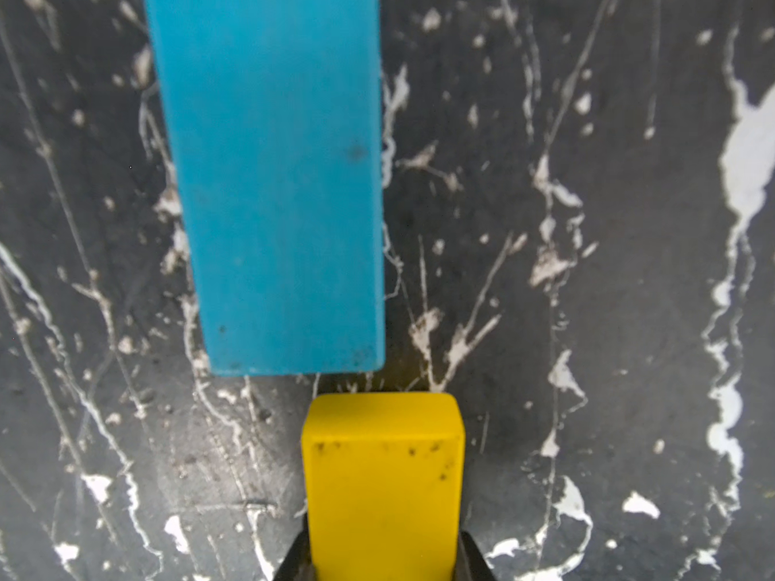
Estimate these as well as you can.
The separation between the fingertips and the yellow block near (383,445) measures 0.05 m.
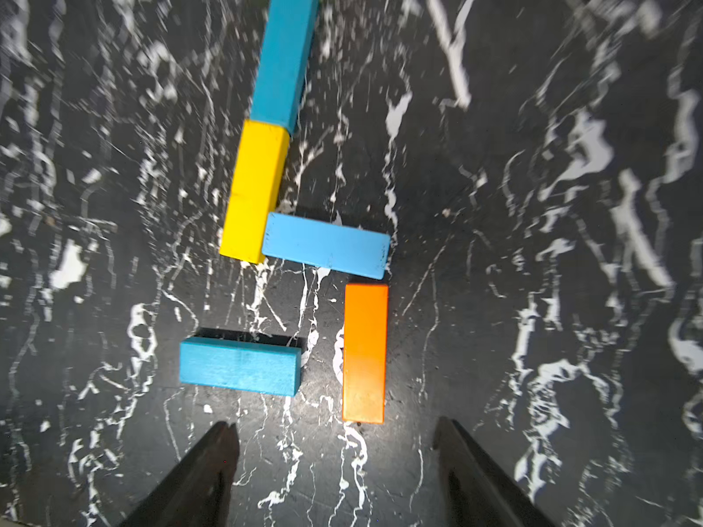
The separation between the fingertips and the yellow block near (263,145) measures 0.18 m.
